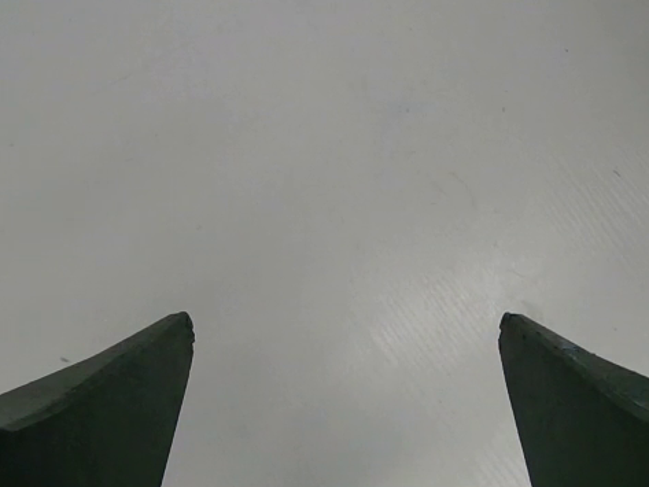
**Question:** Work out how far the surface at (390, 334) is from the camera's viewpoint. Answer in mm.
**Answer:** 387 mm.

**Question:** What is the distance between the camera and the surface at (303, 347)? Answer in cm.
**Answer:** 38.6 cm.

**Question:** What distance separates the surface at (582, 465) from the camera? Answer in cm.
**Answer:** 9.3 cm.

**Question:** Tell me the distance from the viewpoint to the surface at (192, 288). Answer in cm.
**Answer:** 39.8 cm.

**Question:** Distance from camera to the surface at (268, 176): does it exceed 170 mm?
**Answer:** Yes.

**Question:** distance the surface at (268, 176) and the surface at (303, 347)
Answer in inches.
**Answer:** 5.2 in.

